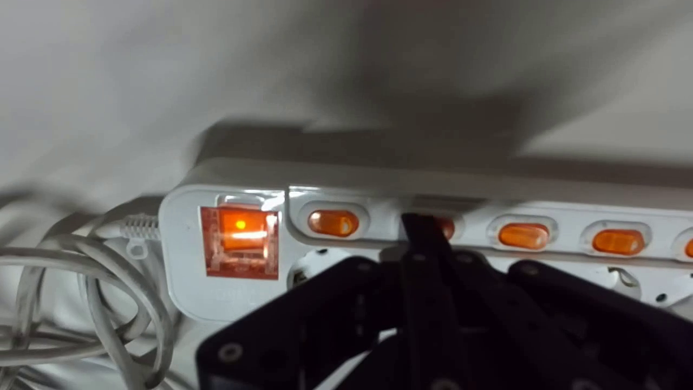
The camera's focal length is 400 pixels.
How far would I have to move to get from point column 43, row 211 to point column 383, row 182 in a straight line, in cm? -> About 18.3 centimeters.
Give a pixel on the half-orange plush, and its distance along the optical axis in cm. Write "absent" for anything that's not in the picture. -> absent
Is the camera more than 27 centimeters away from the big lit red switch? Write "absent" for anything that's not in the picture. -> No.
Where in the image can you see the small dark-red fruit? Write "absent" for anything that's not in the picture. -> absent
